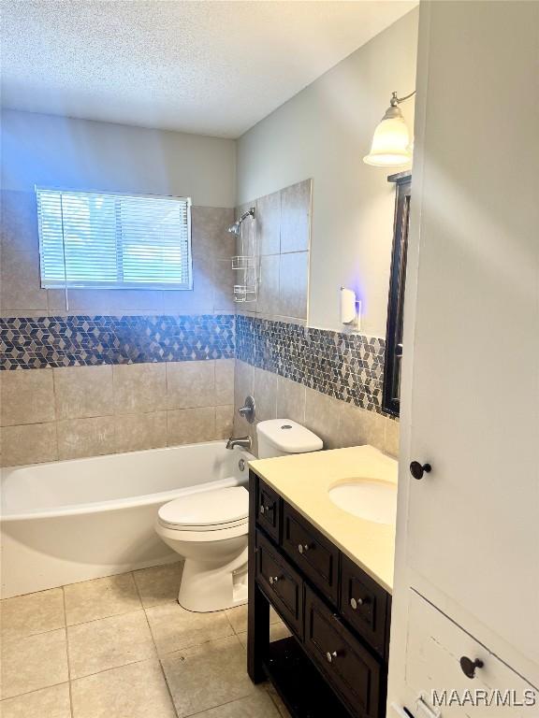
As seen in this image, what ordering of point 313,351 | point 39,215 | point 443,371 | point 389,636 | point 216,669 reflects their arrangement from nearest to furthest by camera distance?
point 443,371
point 389,636
point 216,669
point 313,351
point 39,215

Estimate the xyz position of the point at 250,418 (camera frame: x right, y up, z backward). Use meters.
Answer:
(-0.13, -0.39, -3.21)

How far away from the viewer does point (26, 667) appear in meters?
2.04

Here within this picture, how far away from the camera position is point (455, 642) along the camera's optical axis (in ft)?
2.94

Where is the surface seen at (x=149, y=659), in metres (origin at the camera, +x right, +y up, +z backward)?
(-0.51, -1.28, -2.08)

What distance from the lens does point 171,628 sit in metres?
2.28

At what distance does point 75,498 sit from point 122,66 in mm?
2462

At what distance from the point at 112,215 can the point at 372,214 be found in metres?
1.85

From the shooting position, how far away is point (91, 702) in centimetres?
186

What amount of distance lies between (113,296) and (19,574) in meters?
1.65

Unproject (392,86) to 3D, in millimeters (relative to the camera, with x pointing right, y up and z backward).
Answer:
(456, 1011, -1810)

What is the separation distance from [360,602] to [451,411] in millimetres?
640

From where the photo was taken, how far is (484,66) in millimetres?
766

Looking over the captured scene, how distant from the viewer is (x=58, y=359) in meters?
3.03

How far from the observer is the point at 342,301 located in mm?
2123

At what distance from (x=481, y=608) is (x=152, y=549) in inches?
90.2

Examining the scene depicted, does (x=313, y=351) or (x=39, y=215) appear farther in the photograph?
(x=39, y=215)

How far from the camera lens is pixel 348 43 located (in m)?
1.95

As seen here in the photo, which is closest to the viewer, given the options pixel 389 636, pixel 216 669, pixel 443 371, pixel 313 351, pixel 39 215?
pixel 443 371

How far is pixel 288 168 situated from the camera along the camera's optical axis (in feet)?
8.56

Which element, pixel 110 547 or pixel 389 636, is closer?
pixel 389 636

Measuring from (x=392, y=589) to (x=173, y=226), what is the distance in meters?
2.77
